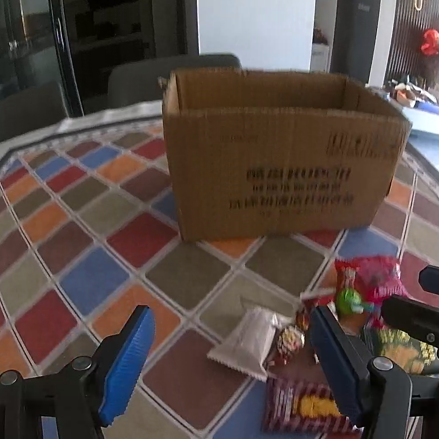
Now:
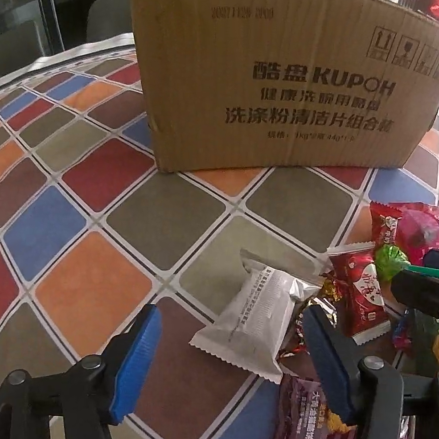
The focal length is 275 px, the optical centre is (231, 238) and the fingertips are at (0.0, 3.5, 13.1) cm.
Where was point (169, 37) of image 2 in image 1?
[190, 156]
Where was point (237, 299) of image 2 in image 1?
[237, 328]
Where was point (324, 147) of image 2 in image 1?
[303, 219]
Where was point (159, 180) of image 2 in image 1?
[183, 248]
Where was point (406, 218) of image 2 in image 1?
[365, 268]
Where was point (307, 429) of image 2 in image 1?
[285, 415]
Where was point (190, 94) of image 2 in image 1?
[204, 191]
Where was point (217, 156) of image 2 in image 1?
[224, 230]
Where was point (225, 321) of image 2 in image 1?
[229, 342]
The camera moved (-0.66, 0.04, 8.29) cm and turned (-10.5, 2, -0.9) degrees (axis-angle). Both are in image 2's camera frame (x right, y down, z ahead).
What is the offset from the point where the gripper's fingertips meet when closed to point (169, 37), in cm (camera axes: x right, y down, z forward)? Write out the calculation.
Match in image 1: (190, 156)
Lens distortion: too large to triangulate
Estimated depth: about 11.3 cm
Right of the camera: about -3.3 cm
Down from the camera: about -10.6 cm
Offset = (right, down, depth) - fingertips = (-3.3, -10.6, 11.3) - (0.0, 3.5, 13.1) = (-3.3, -14.1, -1.8) cm
If I closed now, would that point be between the fingertips? no
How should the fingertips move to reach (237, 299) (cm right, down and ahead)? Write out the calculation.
Match in image 1: (237, 328)
Lens distortion: too large to triangulate
Estimated depth: about 13.6 cm
Right of the camera = (x - centre x) * depth / focal length = (237 - 231) * 13.6 / 275 = 0.3 cm
Down from the camera = (y - centre y) * depth / focal length = (299 - 238) * 13.6 / 275 = 3.0 cm
Offset = (right, down, depth) - fingertips = (0.3, 3.0, 13.6) - (0.0, 3.5, 13.1) = (0.3, -0.5, 0.5) cm
If I closed now, would that point be between the fingertips? maybe
